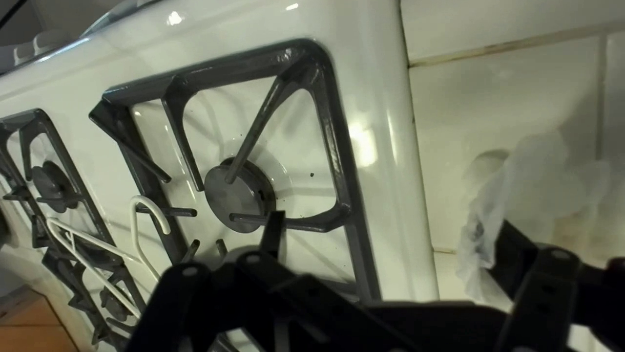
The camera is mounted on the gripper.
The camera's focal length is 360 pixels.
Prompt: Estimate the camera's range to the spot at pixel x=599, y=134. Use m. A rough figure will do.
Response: approximately 0.16 m

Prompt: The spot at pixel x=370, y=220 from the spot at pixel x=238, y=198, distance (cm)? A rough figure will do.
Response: approximately 11 cm

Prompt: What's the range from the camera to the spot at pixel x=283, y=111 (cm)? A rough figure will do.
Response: approximately 25 cm

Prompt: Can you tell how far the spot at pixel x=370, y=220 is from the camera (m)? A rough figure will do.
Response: approximately 0.25 m

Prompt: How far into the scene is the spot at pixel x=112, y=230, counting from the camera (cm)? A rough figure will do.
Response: approximately 50 cm

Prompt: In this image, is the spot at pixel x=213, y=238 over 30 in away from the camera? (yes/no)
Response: no

